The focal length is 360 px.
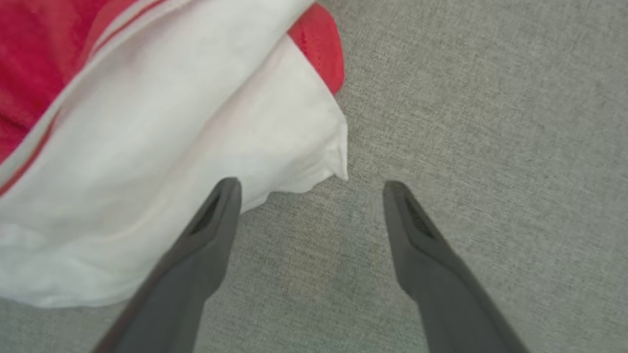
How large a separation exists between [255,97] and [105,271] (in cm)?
7.8

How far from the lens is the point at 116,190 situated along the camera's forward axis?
103mm

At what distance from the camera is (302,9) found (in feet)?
0.34

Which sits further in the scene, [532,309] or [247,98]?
[532,309]

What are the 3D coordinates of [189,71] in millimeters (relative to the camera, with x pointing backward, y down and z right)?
(-97, -30, -35)

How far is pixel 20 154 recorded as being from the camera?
0.10m

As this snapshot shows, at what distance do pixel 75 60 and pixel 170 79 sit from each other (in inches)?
1.67

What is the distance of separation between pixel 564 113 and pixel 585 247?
0.06m

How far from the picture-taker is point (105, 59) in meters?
0.10

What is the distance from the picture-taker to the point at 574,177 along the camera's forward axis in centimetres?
15.8

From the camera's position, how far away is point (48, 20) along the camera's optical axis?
0.11 meters

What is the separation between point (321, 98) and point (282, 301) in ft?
0.28

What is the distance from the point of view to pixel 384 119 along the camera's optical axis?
0.15m

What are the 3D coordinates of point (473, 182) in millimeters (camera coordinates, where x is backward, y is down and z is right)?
(-153, 2, 67)

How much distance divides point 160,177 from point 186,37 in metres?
0.04

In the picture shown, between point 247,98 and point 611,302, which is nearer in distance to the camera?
point 247,98

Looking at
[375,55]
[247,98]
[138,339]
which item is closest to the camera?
[138,339]

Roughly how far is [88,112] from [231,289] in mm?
89

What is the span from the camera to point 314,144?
12.1 centimetres

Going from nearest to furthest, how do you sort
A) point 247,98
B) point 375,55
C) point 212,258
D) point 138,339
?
point 138,339 < point 212,258 < point 247,98 < point 375,55

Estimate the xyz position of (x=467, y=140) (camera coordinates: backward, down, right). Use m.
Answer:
(-0.151, -0.015, 0.064)

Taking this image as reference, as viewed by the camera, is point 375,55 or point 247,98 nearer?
point 247,98

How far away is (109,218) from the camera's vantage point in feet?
0.36
